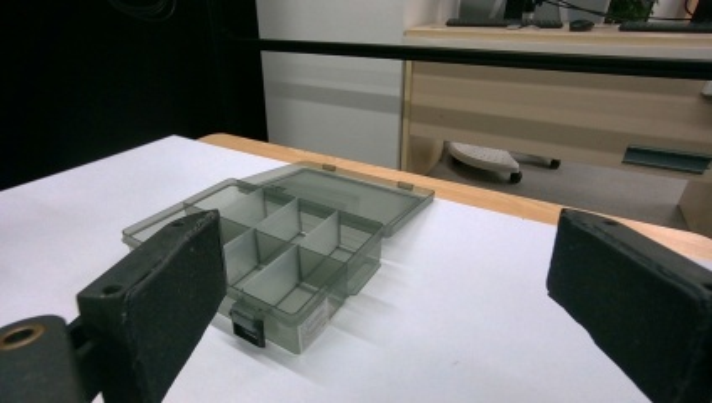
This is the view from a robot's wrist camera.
1. Work out how far the point at (691, 62) is from the camera's viewpoint. (in millimetres) Digits only.
837
2. If I'm looking through this camera, how far away is the box seen at (281, 242), in millimetres? Digits only.
305
3. Is the point at (390, 93) farther from the camera than the point at (88, 138), or is it the other way around?
point at (390, 93)
4. Tell me the distance from the viewpoint to the point at (655, 202). (in millimetres) Digits only.
1673
5. I'd like the distance from the camera to the point at (153, 170). (in millimetres) Digits only.
537
6. How far back from the lens is the point at (193, 331), in millimetres? Digits only.
74
7. Report the depth value at the point at (499, 108). (in millimetres) Digits only.
1320
